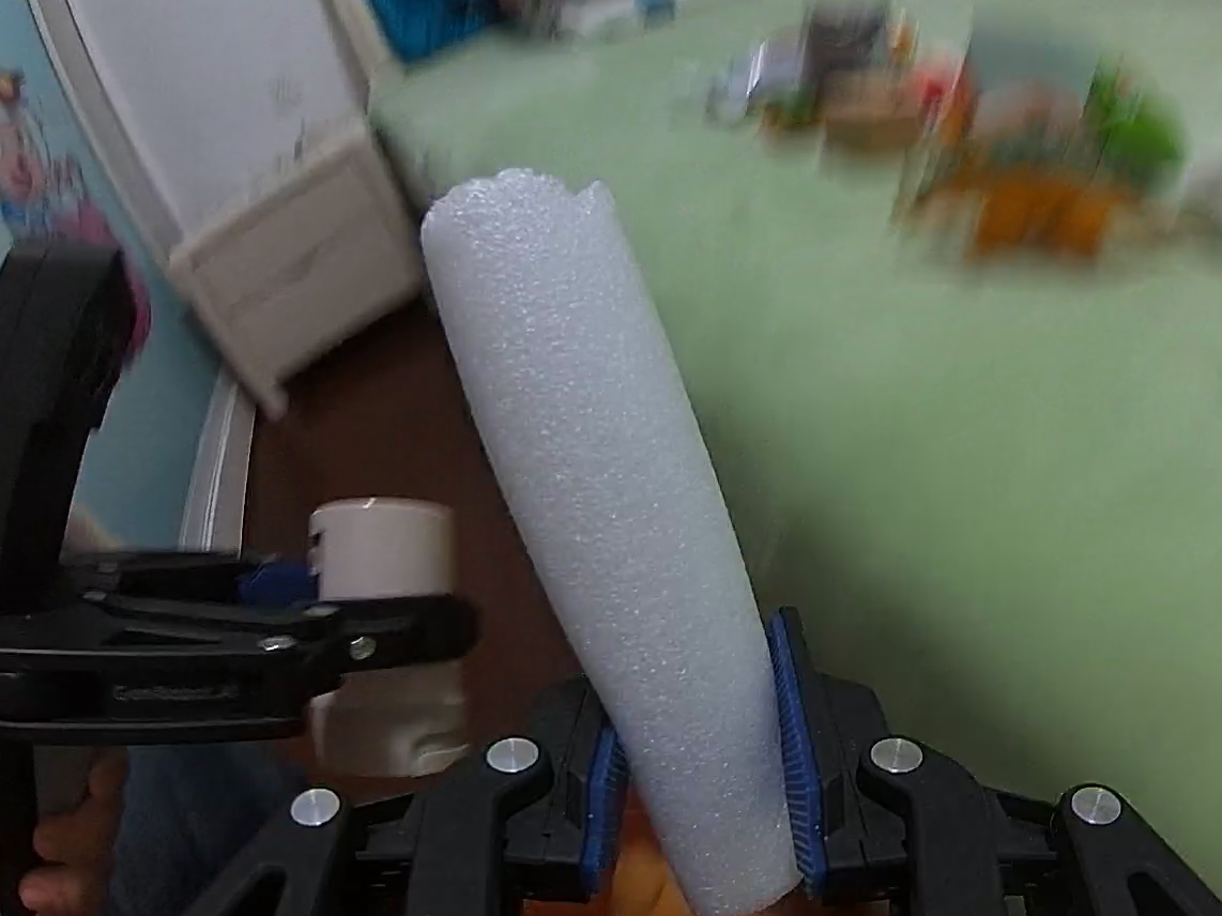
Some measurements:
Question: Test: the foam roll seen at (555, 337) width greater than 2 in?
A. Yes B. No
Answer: B

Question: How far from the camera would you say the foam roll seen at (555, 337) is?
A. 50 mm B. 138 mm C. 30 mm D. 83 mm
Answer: D

